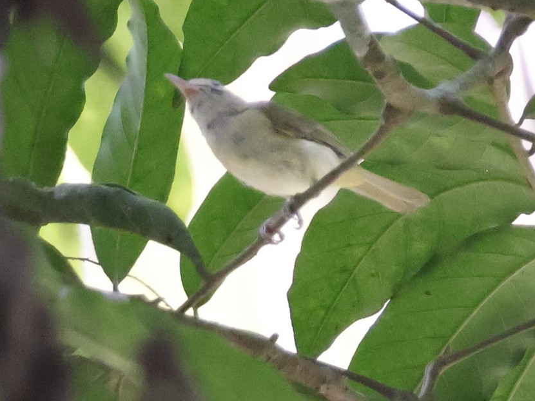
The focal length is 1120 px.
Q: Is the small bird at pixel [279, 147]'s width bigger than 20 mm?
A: Yep.
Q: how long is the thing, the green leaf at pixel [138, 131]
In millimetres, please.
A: Looks like 99 mm.
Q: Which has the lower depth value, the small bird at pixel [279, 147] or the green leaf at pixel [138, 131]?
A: The green leaf, it seems.
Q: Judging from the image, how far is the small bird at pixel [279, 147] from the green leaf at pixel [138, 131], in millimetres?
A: Just about 127 mm.
